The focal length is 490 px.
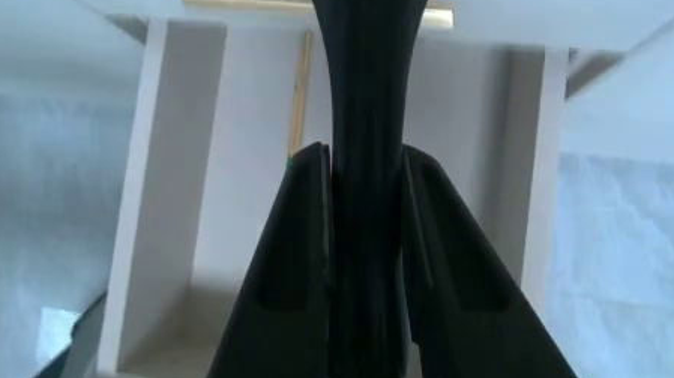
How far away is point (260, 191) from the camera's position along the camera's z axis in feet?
1.740

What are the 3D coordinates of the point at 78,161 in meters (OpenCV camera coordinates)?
(-0.497, -0.054, 0.934)

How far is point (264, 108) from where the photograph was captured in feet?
1.717

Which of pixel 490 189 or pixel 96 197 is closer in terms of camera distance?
pixel 490 189

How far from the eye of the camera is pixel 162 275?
18.60 inches

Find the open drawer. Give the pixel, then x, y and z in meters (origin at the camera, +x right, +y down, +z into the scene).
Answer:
[149, 206], at (-0.162, 0.015, 0.422)

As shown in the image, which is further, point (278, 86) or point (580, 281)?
point (580, 281)

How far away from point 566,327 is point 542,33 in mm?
672

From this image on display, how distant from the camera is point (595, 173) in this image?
2.680ft

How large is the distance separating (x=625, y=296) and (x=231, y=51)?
73.1 centimetres

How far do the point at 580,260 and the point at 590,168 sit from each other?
152mm

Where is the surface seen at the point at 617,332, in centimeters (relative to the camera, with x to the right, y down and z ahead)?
(46.4, 23.7, 82.7)

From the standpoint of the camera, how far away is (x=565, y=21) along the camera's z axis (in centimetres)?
29.6

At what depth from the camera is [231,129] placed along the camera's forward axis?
528 mm

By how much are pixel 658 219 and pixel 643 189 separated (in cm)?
5.3

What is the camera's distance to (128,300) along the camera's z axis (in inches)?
16.25

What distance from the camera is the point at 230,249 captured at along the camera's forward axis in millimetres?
541

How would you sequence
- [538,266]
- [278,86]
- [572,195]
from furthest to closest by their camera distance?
[572,195], [278,86], [538,266]
